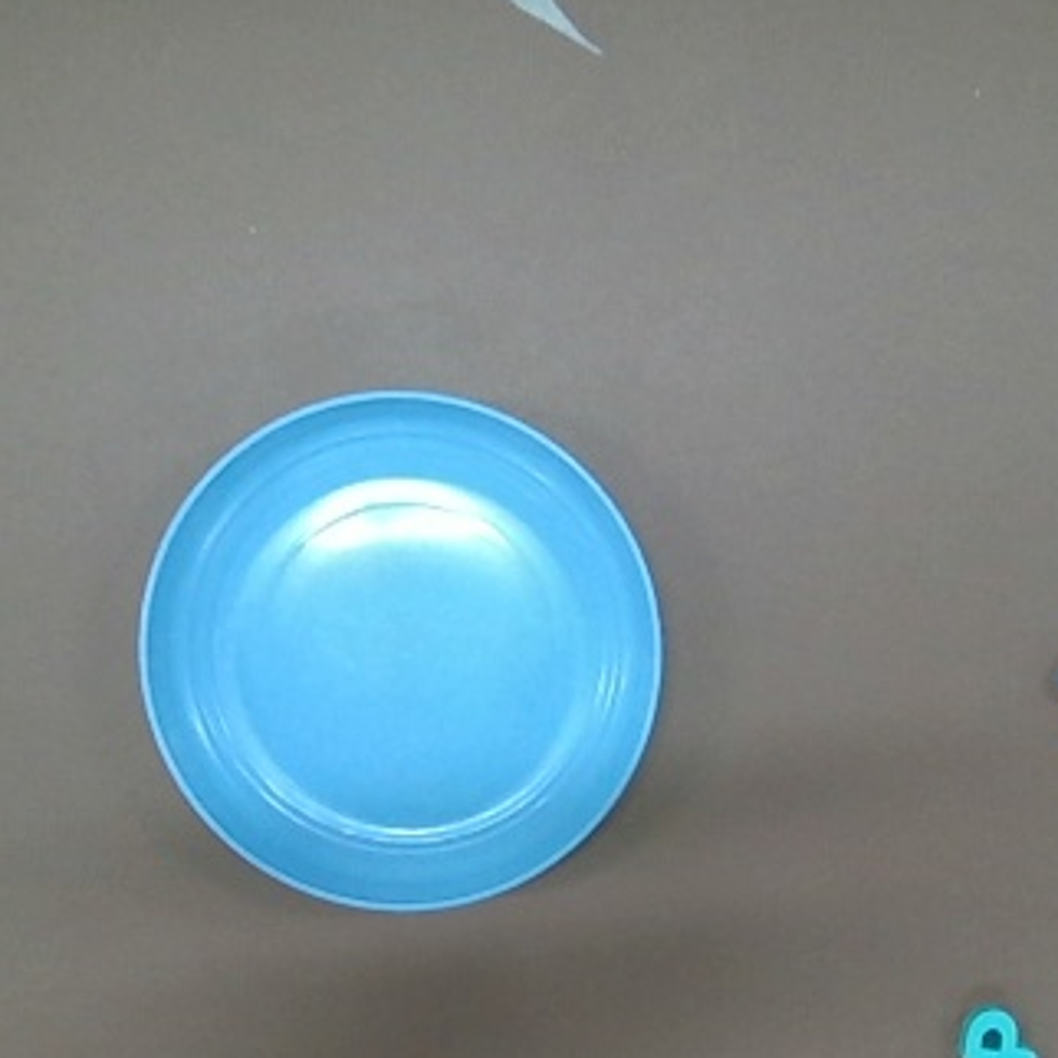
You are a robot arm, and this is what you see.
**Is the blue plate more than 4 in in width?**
Yes

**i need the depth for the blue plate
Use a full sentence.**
From the lens, the blue plate is about 19.6 in away.

